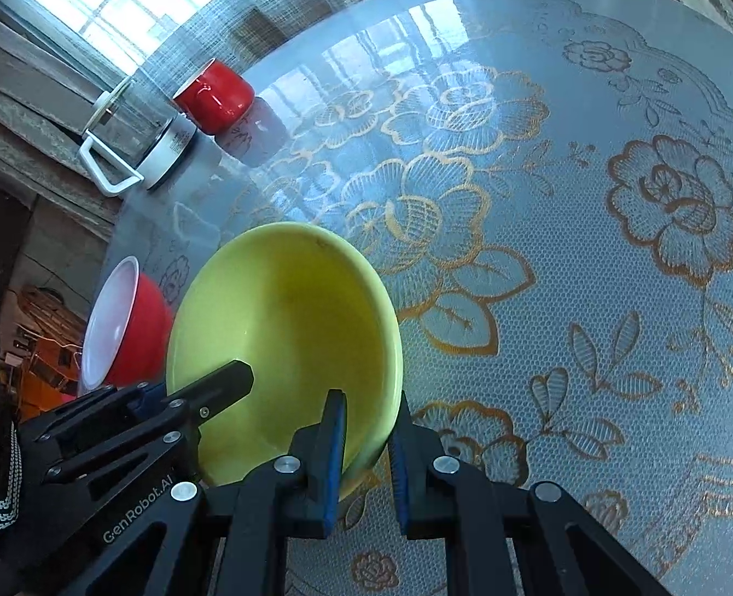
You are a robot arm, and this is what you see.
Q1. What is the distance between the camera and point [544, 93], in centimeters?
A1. 16.6 cm

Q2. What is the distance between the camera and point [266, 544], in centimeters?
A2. 4.9 cm

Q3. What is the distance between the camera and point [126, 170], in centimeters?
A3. 38.0 cm

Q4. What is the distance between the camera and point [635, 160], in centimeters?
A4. 12.2 cm

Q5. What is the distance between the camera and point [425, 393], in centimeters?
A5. 13.3 cm

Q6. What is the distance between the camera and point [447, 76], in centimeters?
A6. 21.5 cm

